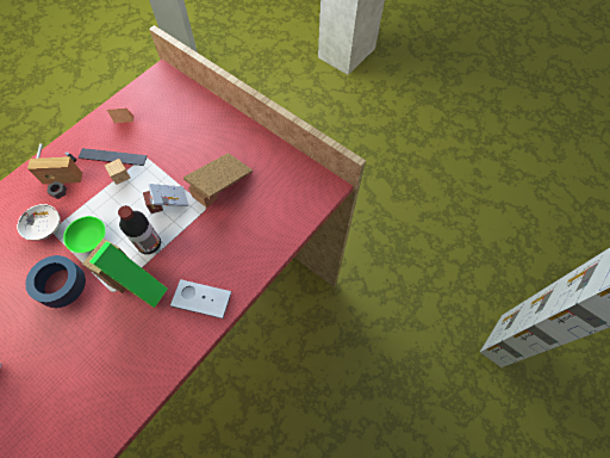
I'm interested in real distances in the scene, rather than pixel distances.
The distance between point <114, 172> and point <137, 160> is 81 mm.
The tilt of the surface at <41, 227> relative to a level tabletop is 0°.
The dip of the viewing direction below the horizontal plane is 64°.
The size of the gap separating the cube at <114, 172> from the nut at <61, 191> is 116 mm.
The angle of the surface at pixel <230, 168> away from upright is 68°.
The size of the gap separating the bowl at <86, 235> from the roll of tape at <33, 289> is 22 mm.
